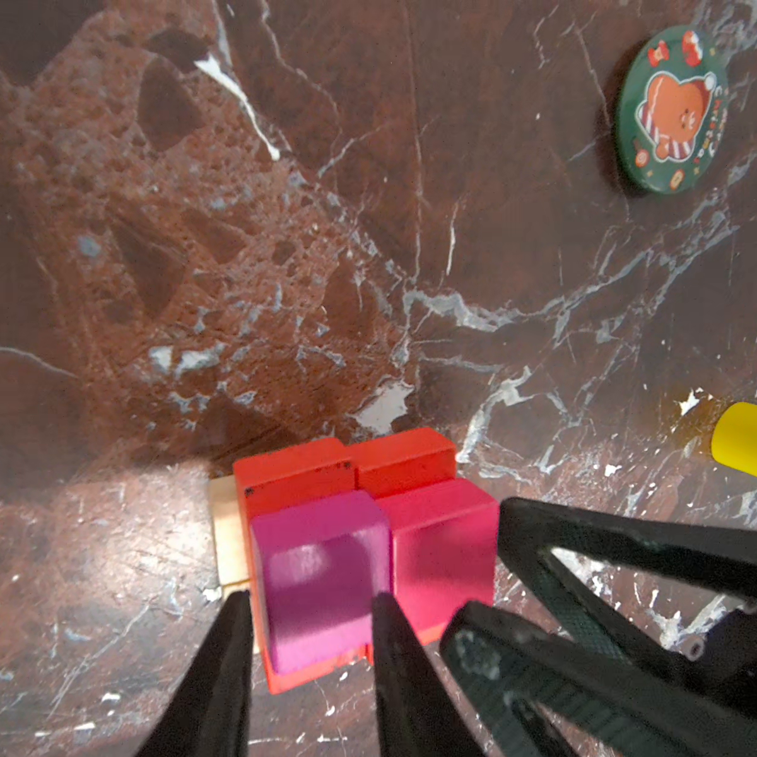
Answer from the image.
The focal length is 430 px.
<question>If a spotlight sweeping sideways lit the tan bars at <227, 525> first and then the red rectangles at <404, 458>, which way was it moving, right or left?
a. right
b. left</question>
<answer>a</answer>
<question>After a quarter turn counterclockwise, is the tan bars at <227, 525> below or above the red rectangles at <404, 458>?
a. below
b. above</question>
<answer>a</answer>
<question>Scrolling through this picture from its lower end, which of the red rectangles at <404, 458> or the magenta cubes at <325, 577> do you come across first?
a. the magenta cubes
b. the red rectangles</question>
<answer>a</answer>
